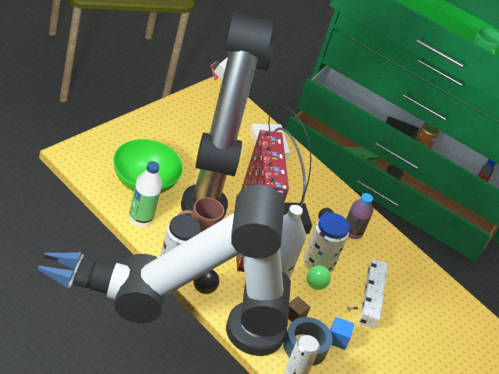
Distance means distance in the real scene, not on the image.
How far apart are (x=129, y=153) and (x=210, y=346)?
86.6 centimetres

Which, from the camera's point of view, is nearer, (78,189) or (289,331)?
(289,331)

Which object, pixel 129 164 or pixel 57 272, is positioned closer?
pixel 57 272

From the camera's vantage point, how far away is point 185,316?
12.256 ft

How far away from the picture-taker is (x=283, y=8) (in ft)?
16.48

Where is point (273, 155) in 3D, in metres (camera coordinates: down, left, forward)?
(-0.074, -0.056, 2.777)

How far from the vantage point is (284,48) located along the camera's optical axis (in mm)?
4828

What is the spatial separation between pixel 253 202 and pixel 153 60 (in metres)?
2.19

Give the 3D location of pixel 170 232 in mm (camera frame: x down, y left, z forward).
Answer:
(108, 187, 2788)

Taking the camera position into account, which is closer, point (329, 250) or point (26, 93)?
point (329, 250)

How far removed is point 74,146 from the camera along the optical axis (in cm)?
308.4

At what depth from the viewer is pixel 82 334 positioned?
359.6 cm

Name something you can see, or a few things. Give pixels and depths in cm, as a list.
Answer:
- ball (318, 277): 288.3 cm
- bottle (359, 216): 301.9 cm

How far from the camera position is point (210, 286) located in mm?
2795

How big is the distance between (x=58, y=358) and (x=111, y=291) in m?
0.96

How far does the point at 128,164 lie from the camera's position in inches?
120.52

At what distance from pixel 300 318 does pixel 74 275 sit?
54.2 cm

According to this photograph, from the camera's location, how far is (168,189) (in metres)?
2.99
